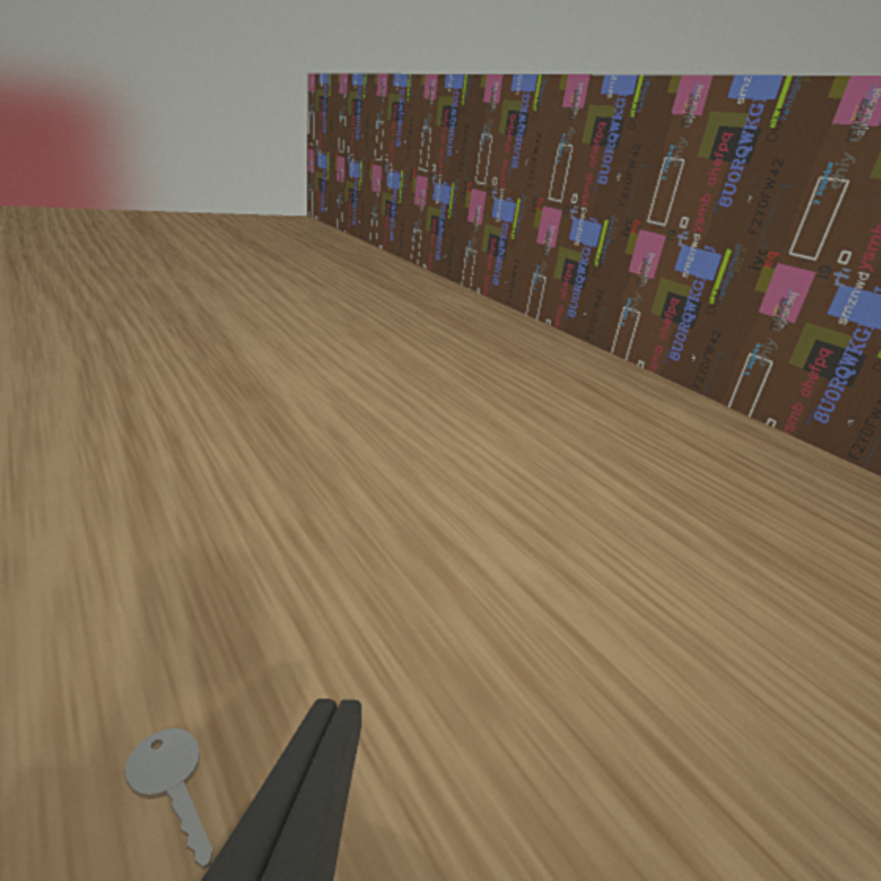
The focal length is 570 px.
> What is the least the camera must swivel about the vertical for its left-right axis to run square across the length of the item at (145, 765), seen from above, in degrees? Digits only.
35
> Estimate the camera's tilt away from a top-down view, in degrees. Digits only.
62
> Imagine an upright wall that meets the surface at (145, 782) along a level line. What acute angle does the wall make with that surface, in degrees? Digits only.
89
